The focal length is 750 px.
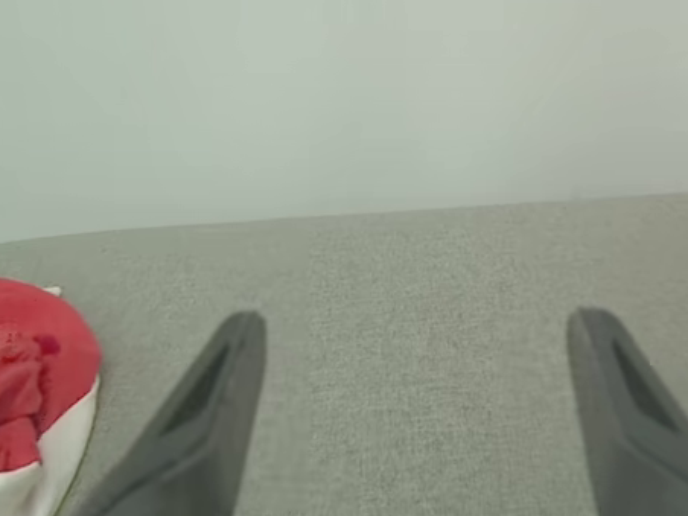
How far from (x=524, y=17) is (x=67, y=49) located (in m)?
0.325

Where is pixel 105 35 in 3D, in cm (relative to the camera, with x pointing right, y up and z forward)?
(-16.6, 15.6, 54.5)

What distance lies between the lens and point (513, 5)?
20.50 inches

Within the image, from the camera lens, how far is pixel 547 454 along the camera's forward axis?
0.744 ft

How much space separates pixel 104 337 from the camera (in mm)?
328

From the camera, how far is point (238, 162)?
0.579 metres

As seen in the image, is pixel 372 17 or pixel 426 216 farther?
pixel 372 17

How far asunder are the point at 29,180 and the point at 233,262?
0.293 metres

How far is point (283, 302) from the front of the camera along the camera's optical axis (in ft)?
1.090

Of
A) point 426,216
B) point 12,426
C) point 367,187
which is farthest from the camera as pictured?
point 367,187

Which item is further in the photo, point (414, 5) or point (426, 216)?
point (414, 5)

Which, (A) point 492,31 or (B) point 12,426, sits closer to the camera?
(B) point 12,426

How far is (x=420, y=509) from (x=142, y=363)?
0.139 meters

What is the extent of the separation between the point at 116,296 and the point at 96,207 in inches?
10.18

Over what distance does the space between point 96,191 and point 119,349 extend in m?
0.309

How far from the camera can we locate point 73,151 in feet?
1.913

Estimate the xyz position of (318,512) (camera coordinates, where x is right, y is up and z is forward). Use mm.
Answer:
(-7, -77, 220)

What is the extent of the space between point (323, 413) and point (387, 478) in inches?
1.58

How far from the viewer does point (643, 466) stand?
8.1 cm

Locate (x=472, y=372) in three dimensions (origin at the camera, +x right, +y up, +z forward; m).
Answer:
(0.048, -0.042, 0.267)

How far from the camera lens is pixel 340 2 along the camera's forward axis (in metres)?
0.527

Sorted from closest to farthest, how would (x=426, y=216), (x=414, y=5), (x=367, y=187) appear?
(x=426, y=216) < (x=414, y=5) < (x=367, y=187)

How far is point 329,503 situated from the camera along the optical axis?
0.223m
